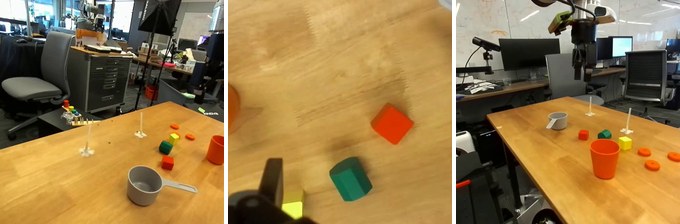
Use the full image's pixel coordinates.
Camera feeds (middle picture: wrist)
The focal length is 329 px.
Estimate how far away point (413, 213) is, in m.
0.415
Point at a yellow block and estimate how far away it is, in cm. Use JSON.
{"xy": [292, 203], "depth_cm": 38.2}
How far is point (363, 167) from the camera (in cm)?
40.4
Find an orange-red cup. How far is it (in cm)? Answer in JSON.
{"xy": [230, 99], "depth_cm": 34.1}
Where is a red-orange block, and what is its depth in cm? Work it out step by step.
Location: (393, 123)
Edges: (381, 136), (401, 111)
Size in pixels = √((401 - 381)² + (136 - 111)²) = 32 px
True size ≈ 3.4 cm
Depth = focal length · true size / size in pixels = 329 · 3.4 / 32 = 35.0 cm
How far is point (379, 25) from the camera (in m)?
0.363
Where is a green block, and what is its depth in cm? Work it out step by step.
Location: (352, 179)
Edges: (341, 161), (359, 198)
Size in pixels = √((359 - 341)² + (198 - 161)²) = 41 px
True size ≈ 4.7 cm
Depth = focal length · true size / size in pixels = 329 · 4.7 / 41 = 37.7 cm
